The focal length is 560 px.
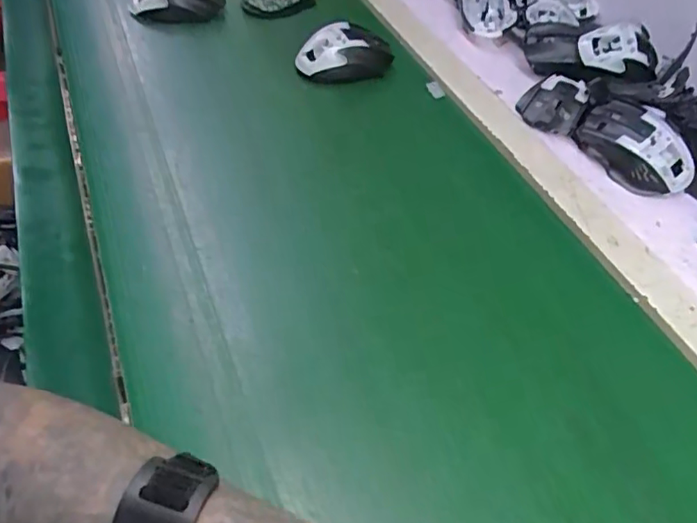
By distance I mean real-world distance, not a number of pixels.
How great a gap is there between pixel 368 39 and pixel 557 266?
0.355m

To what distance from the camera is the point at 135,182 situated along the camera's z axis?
50.3cm

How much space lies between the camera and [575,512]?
366mm

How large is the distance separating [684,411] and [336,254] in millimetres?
286

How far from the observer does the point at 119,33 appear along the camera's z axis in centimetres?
69.5

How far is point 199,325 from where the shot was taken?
0.409 meters

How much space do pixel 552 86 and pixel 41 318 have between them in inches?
22.20

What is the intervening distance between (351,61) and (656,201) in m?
0.361

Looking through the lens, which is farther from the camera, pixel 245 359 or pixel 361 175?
pixel 361 175

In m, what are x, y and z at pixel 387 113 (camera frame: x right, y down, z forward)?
(0.041, -0.155, 0.583)

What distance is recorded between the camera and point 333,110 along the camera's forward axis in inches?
23.95

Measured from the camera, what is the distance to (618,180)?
0.574 meters

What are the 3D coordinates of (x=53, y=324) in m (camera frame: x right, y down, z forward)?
(-0.213, 0.046, 0.403)

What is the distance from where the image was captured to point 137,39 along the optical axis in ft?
2.234

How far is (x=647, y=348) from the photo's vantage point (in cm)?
43.7

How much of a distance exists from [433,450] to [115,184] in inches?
14.10

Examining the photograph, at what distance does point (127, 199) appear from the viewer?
1.616 feet

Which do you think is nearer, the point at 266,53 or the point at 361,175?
the point at 361,175

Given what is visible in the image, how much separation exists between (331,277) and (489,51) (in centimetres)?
45.8

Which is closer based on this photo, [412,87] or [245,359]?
[245,359]

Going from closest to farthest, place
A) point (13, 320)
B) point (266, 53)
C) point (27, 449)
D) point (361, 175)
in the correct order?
point (27, 449) < point (361, 175) < point (13, 320) < point (266, 53)

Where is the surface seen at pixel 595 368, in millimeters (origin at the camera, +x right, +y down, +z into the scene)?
(188, 81, 423)

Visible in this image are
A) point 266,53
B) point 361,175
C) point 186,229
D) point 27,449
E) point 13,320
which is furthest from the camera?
point 266,53
